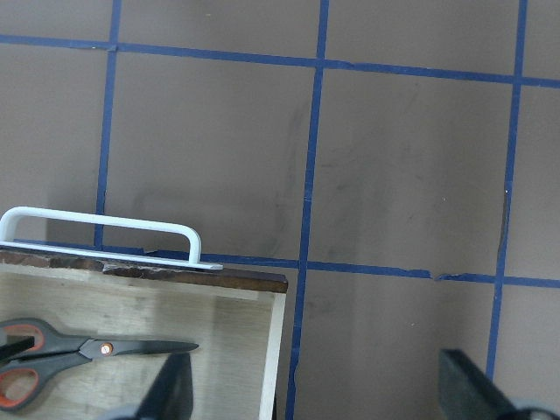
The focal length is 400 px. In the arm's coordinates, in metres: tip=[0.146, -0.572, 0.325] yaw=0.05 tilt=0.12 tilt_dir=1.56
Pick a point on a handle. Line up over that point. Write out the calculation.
Handle: pixel (14, 214)
Spot straight below the gripper: (291, 264)
Offset right in the image ≈ -0.233 m
Offset up in the image ≈ 0.062 m
Image right, in the arm's axes = (cos(yaw), sin(yaw)) = (cos(0.05), sin(0.05)) = (0.999, 0.050)
Image up, in the arm's axes = (-sin(yaw), cos(yaw)) = (-0.050, 0.999)
Move = offset right × image right + offset up × image up = -0.233 × (0.999, 0.050) + 0.062 × (-0.050, 0.999) = (-0.236, 0.050) m
New position = tip + move = (0.146, -0.572) + (-0.236, 0.050) = (-0.090, -0.522) m
Distance to move = √((-0.236)² + 0.050²) = 0.241 m
Lined up before the move (within 0.02 m)? 0.241 ≥ 0.02, so no
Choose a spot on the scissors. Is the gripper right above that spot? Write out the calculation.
Scissors: pixel (57, 352)
Spot straight below the gripper: (291, 264)
Offset right in the image ≈ -0.211 m
Offset up in the image ≈ -0.061 m
Image right, in the arm's axes = (cos(yaw), sin(yaw)) = (cos(0.05), sin(0.05)) = (0.999, 0.050)
Image up, in the arm's axes = (-sin(yaw), cos(yaw)) = (-0.050, 0.999)
Move = offset right × image right + offset up × image up = -0.211 × (0.999, 0.050) + (-0.061) × (-0.050, 0.999) = (-0.208, -0.071) m
New position = tip + move = (0.146, -0.572) + (-0.208, -0.071) = (-0.062, -0.643) m
Distance to move = √((-0.208)² + (-0.071)²) = 0.220 m
Lined up (within 0.02 m)? 0.220 ≥ 0.02, so no
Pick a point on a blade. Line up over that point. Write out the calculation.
Blade: pixel (94, 349)
Spot straight below the gripper: (291, 264)
Offset right in the image ≈ -0.179 m
Offset up in the image ≈ -0.059 m
Image right, in the arm's axes = (cos(yaw), sin(yaw)) = (cos(0.05), sin(0.05)) = (0.999, 0.050)
Image up, in the arm's axes = (-sin(yaw), cos(yaw)) = (-0.050, 0.999)
Move = offset right × image right + offset up × image up = -0.179 × (0.999, 0.050) + (-0.059) × (-0.050, 0.999) = (-0.176, -0.068) m
New position = tip + move = (0.146, -0.572) + (-0.176, -0.068) = (-0.030, -0.640) m
Distance to move = √((-0.176)² + (-0.068)²) = 0.189 m
Lined up before the move (within 0.02 m)? 0.189 ≥ 0.02, so no
